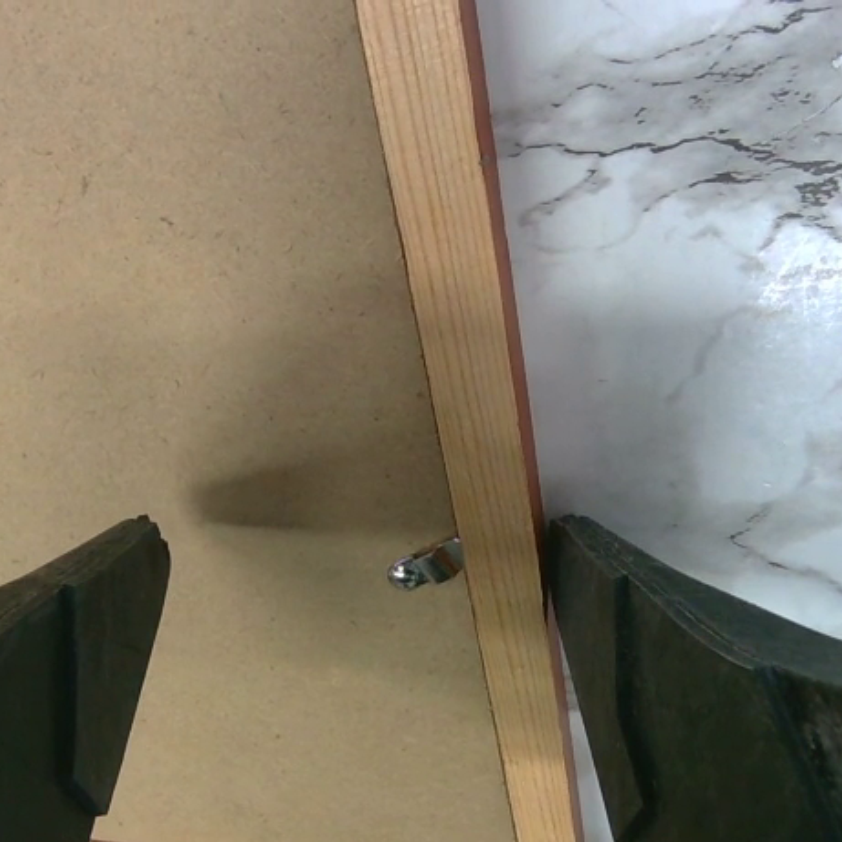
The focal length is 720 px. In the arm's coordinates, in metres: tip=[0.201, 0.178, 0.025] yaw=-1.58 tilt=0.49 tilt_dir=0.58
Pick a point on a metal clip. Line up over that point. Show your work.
Metal clip: pixel (435, 565)
Spot straight below the gripper: (367, 516)
Offset right in the image: about 0.015 m
Offset up in the image: about -0.010 m
Image right, in the arm's axes = (cos(yaw), sin(yaw)) = (cos(-1.58), sin(-1.58)) = (-0.009, -1.000)
Image up, in the arm's axes = (-sin(yaw), cos(yaw)) = (1.000, -0.009)
Move = offset right * image right + offset up * image up = 0.015 * (-0.009, -1.000) + (-0.010) * (1.000, -0.009) = (-0.010, -0.015) m
Goal = tip + move = (0.201, 0.178) + (-0.010, -0.015) = (0.191, 0.163) m
Distance to move = sqrt((-0.010)^2 + (-0.015)^2) = 0.018 m
Lined up to begin with (within 0.02 m)? 0.018 < 0.02, so yes
